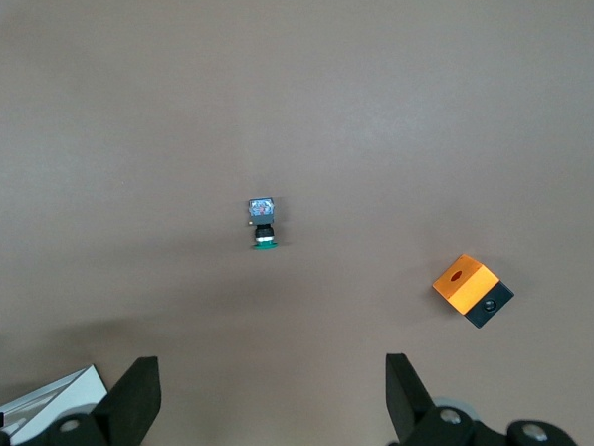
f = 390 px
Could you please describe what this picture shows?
Two small objects, one with a teal-green end and one orange and black, lie on a plain greyish-beige surface, with dark gripper parts and a white object along the bottom edge.

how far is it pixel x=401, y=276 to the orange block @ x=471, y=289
11.1 centimeters

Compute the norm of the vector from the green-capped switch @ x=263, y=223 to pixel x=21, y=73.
Approximately 45.0 centimeters.

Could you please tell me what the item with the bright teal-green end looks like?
A small switch or button-like component

